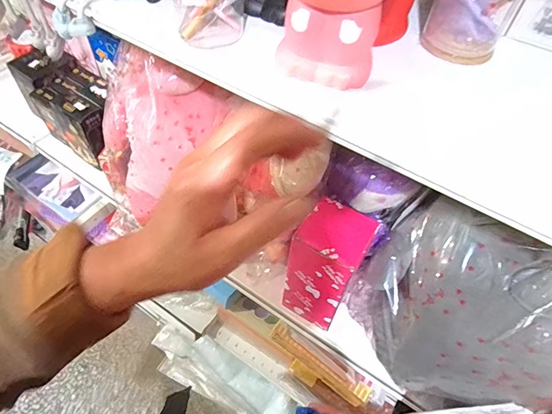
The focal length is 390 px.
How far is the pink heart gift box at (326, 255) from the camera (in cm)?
55.4
